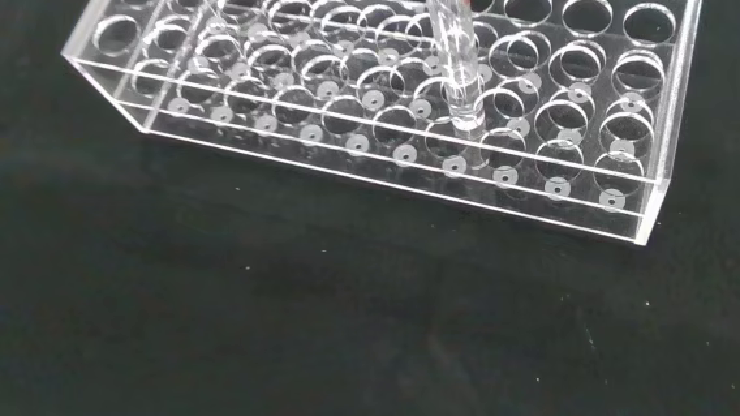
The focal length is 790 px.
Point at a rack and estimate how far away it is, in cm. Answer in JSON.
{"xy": [391, 85], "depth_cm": 38.5}
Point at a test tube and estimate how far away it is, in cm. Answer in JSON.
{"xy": [442, 0], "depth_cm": 28.4}
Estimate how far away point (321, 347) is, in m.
0.334
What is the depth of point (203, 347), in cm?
34.0
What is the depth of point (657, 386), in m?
0.313
